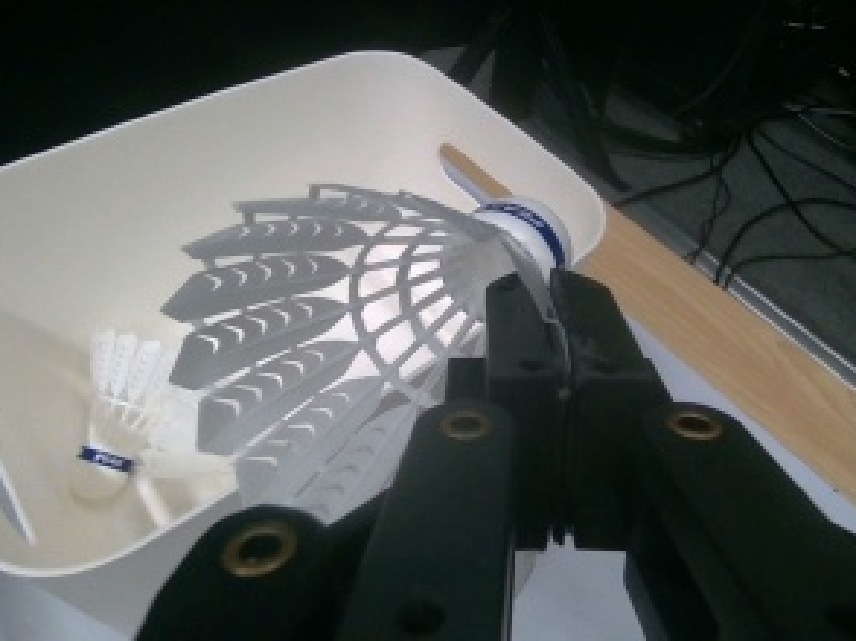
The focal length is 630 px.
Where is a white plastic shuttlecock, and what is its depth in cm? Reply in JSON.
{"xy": [132, 362], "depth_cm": 31.1}
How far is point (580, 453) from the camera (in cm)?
8.0
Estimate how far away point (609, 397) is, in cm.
8.0
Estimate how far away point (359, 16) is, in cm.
143.0
